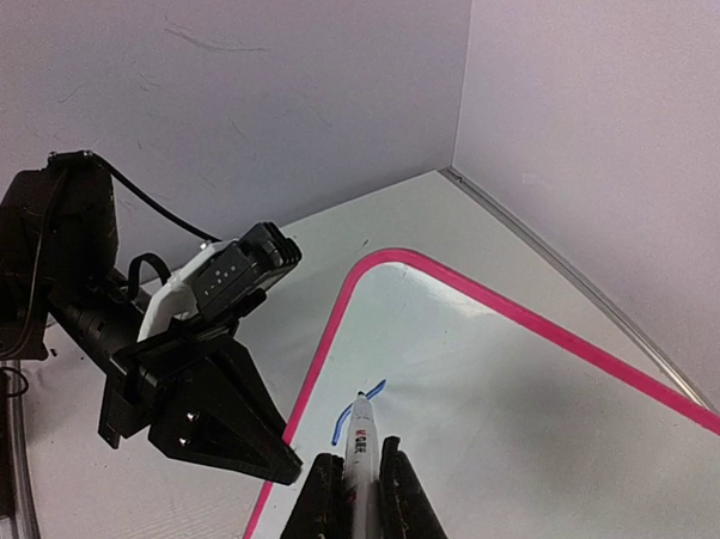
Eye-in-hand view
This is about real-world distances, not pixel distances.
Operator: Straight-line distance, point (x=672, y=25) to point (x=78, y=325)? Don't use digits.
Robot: five hundred sixty-eight millimetres
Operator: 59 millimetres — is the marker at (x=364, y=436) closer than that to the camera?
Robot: no
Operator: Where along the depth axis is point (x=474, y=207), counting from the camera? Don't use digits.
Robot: six hundred thirteen millimetres
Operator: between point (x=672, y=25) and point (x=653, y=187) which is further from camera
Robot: point (x=653, y=187)
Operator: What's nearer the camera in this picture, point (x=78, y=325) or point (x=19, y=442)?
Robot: point (x=78, y=325)
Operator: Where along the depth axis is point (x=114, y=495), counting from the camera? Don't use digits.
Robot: three hundred seventeen millimetres
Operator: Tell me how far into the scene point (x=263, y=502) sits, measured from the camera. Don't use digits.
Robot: two hundred twenty millimetres
